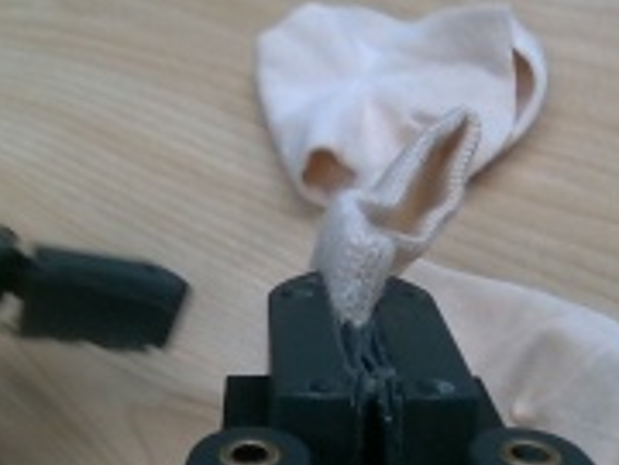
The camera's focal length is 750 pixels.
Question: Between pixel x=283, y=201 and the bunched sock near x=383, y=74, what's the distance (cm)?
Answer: 5.7 centimeters

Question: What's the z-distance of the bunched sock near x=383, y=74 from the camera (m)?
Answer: 0.260 meters

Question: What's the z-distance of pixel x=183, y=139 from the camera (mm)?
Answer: 276 millimeters

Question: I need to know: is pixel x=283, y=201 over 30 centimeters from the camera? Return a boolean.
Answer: False

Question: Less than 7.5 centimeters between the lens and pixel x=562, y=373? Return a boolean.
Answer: False

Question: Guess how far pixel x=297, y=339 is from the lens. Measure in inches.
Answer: 3.4 inches

